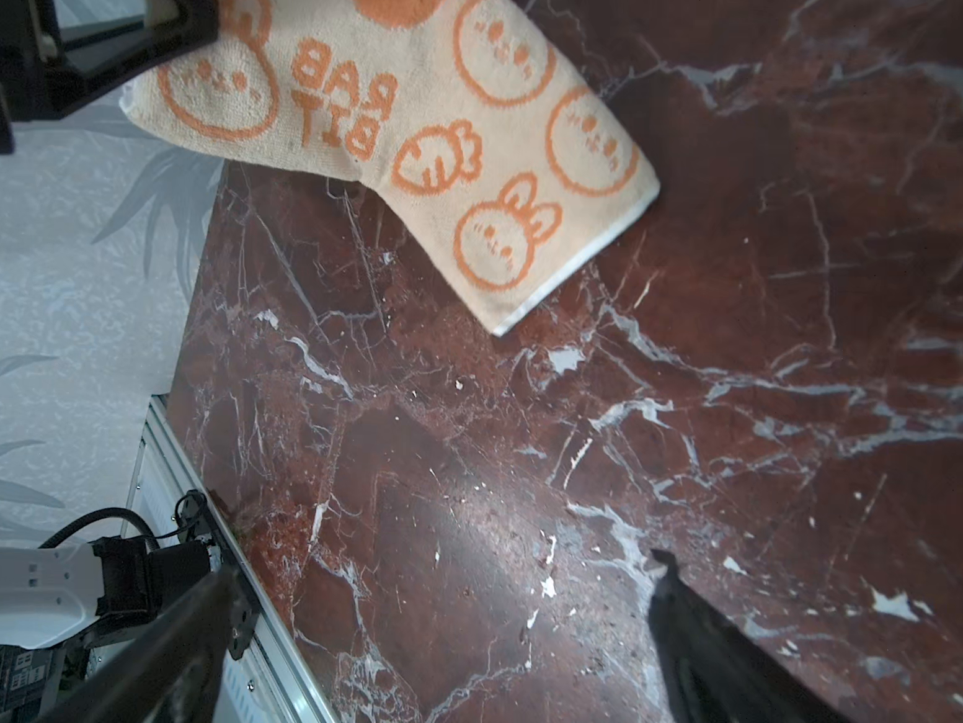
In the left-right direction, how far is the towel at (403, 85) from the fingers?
About 1.3 centimeters to the left, I think.

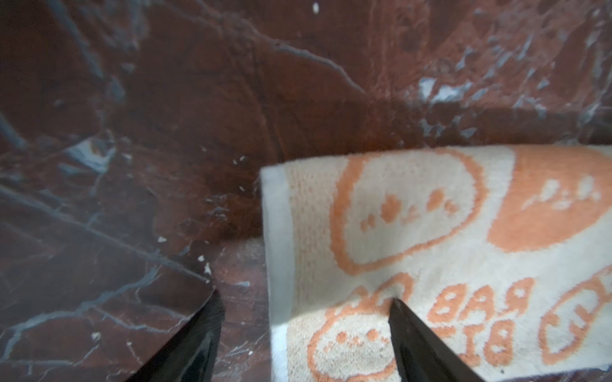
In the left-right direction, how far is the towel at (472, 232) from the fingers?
About 6.5 centimeters to the right, I think.

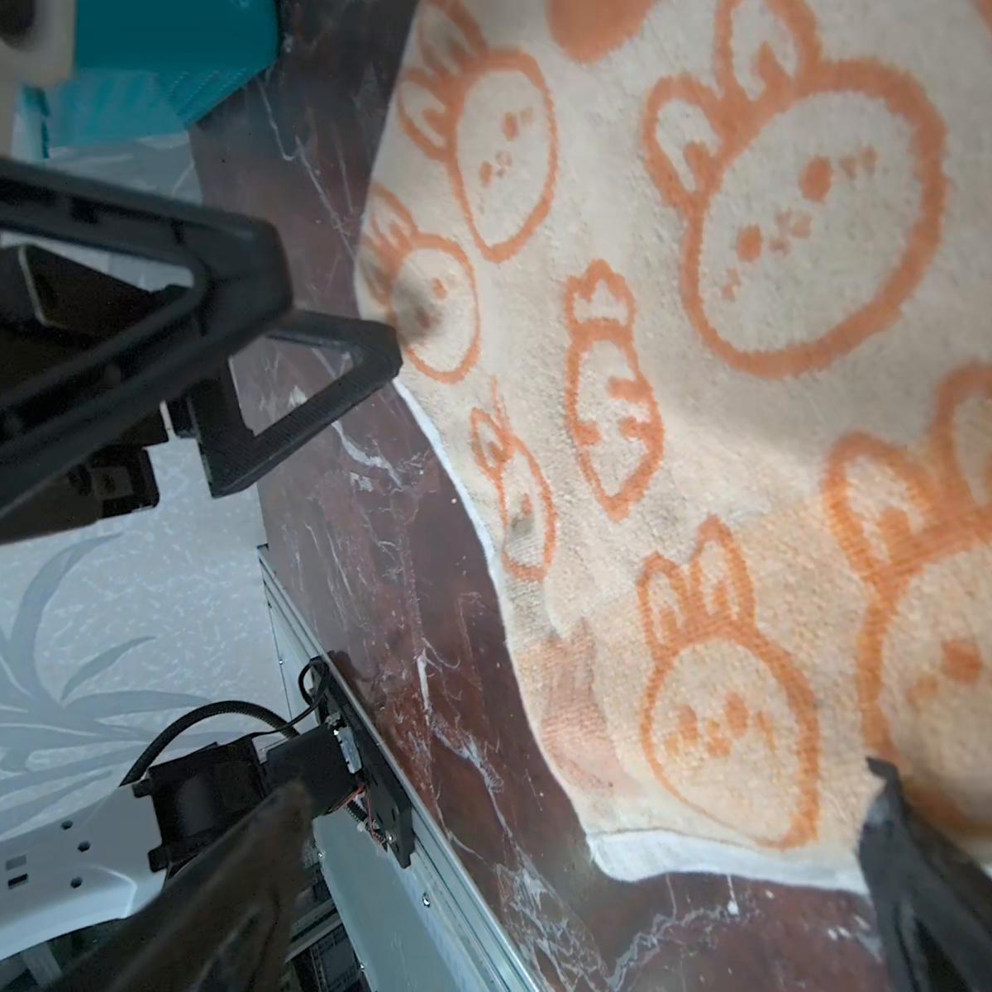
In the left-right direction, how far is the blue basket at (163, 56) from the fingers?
About 17.7 centimeters to the left, I think.

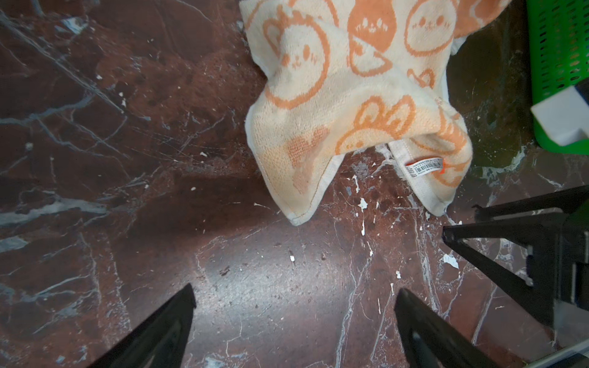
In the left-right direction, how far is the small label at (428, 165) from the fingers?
About 13.4 centimeters to the right, I think.

